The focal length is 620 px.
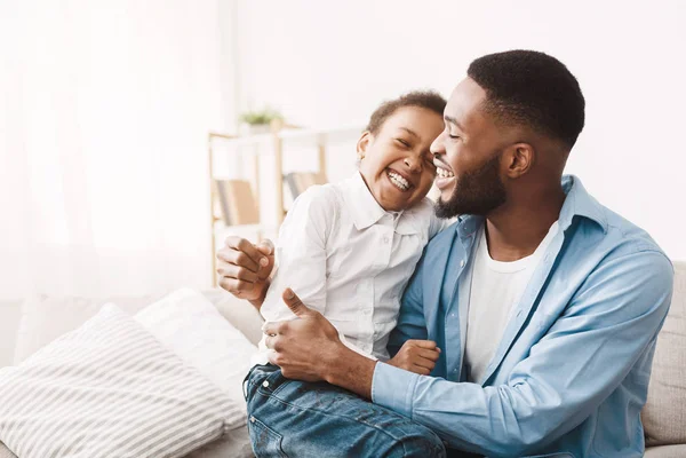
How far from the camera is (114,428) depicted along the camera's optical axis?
4.69 feet

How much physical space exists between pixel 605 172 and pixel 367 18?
1594 millimetres

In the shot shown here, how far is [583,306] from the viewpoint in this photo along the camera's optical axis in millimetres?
1112

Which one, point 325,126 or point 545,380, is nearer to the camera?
point 545,380

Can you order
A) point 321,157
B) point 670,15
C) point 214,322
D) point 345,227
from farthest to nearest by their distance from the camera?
point 321,157 > point 670,15 > point 214,322 > point 345,227

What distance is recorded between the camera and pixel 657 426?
5.31ft

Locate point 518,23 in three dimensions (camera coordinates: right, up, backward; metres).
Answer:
(0.81, 0.95, -2.88)

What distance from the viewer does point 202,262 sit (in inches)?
154

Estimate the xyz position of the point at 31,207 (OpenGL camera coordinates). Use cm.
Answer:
(-159, 11, -318)

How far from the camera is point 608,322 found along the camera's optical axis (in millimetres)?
1076

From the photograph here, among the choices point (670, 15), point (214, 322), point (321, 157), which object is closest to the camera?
point (214, 322)

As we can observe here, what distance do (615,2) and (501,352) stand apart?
199cm

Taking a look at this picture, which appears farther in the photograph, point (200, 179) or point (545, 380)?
point (200, 179)

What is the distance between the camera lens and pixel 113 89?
3.49 metres

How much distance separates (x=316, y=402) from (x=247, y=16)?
3.49 m

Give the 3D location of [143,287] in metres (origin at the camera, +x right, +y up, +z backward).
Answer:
(-1.17, -0.35, -3.66)

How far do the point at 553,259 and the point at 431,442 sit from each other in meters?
0.43

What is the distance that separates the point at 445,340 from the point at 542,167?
427 mm

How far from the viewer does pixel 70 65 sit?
330cm

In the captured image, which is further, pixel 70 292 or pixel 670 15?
pixel 70 292

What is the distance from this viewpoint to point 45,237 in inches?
127

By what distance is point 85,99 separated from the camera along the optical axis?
3371mm

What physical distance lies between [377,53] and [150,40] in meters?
1.35
